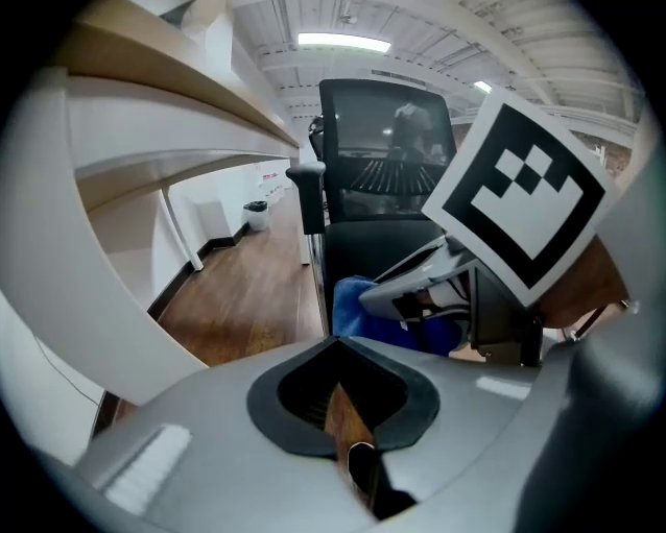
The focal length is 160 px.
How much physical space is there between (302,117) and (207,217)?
500.5 centimetres

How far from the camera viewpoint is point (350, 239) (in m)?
0.459

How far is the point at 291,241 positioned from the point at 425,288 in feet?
4.640

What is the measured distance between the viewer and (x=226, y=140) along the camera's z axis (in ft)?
0.445

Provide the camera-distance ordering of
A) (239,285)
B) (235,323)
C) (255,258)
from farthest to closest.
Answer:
(255,258), (239,285), (235,323)

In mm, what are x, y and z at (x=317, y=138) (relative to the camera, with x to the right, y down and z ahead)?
(-163, -1376, 1395)

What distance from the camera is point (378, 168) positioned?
17.37 inches

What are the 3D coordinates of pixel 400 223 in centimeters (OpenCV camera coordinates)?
(24.9, -15.8, 54.4)

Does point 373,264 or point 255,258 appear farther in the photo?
point 255,258

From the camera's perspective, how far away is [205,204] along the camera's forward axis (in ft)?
3.531

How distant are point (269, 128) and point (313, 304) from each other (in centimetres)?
76.1

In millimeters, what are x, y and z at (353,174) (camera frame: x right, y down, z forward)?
(62, -280, 435)

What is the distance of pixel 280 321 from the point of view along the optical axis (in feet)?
2.421

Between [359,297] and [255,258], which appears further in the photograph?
[255,258]

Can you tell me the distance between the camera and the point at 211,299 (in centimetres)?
82.1

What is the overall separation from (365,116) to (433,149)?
25.7 cm

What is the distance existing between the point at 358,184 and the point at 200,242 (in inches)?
56.45

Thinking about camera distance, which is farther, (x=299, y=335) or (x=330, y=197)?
(x=299, y=335)

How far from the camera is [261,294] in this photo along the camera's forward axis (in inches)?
34.57

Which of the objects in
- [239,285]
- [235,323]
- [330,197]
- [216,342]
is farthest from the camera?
[239,285]

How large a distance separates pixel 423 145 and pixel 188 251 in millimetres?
1539

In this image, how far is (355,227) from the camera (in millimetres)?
519

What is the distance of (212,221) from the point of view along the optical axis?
1.178 meters
